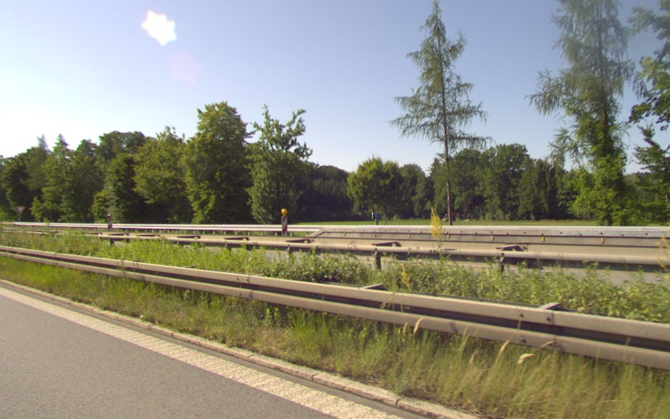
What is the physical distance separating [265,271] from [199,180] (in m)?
32.3

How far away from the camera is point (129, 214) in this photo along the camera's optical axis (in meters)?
51.0

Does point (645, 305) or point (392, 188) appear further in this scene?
point (392, 188)

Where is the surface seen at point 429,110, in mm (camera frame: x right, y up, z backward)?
(4417, 4438, -23879)

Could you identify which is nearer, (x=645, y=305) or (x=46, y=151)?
(x=645, y=305)

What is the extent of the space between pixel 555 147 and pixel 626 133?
280 centimetres

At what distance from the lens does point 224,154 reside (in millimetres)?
37769

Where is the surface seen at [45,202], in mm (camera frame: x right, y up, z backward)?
(-43863, 965, -84144)

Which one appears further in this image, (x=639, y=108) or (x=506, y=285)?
(x=639, y=108)

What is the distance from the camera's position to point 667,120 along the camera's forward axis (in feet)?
58.9

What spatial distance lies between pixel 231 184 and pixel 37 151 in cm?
6013

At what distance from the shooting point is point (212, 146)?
37.6m

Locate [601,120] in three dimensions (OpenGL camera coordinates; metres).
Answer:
(9.90, 3.21, -18.60)

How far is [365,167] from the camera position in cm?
2947

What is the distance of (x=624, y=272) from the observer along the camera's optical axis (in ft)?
16.0

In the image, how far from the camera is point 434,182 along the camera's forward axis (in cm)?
2394

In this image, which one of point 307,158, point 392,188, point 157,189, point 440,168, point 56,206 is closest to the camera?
point 440,168

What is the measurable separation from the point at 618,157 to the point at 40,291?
17.9 metres

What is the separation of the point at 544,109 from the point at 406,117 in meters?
7.06

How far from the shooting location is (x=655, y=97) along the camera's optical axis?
16.8 m

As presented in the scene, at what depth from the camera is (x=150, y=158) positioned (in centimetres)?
4854

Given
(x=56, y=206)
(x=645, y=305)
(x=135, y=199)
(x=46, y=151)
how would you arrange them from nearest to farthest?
(x=645, y=305) < (x=135, y=199) < (x=56, y=206) < (x=46, y=151)

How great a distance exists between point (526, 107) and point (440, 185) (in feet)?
19.4
